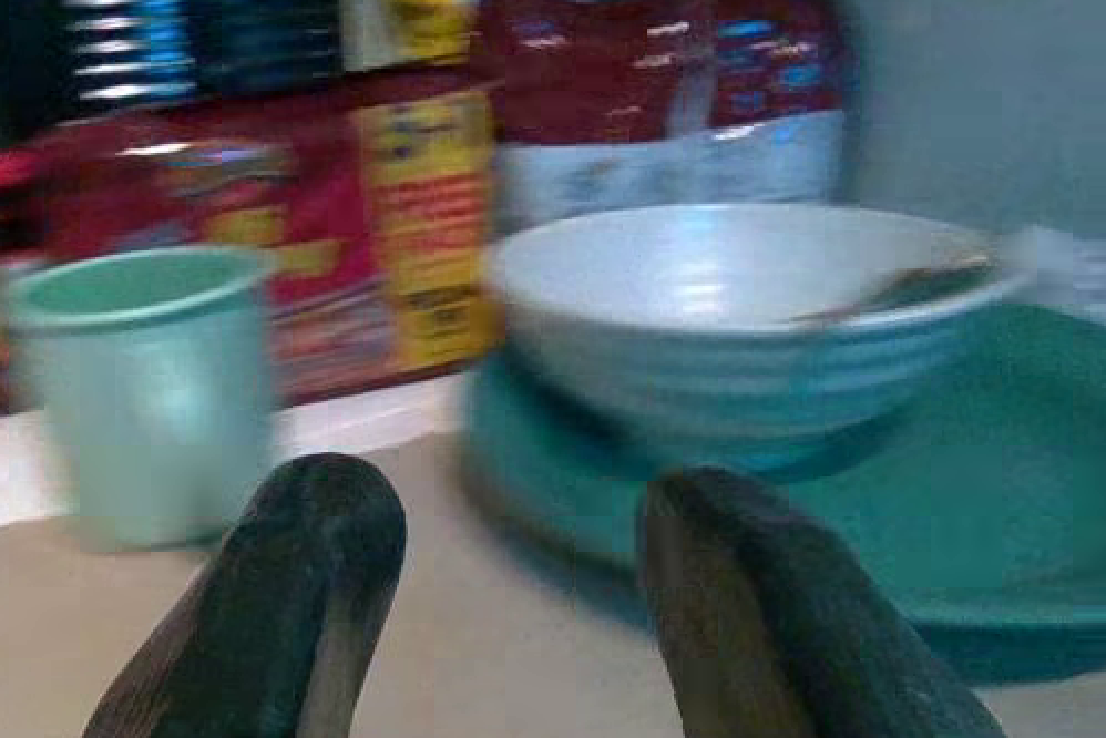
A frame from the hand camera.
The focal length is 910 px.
**Question:** To bring the spoon at (894, 289) to the cup at (145, 419), should the robot move it toward the left or the right side of the image?
[1] right [2] left
**Answer:** [2] left

**Question:** For reaching the cup at (145, 419), does the spoon at (894, 289) go up or down in the picture?
[1] down [2] up
**Answer:** [1] down

**Question:** Is the cup at (145, 419) narrow enough to grasp if the fingers open to 9.8 cm?
[1] No [2] Yes
**Answer:** [2] Yes

